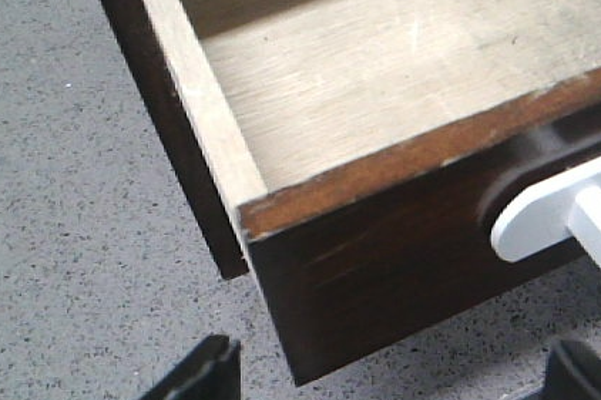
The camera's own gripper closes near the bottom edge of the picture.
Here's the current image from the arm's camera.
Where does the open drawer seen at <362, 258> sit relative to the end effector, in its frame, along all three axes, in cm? left by 0.6 cm, up by 0.3 cm, forward by 4.1 cm
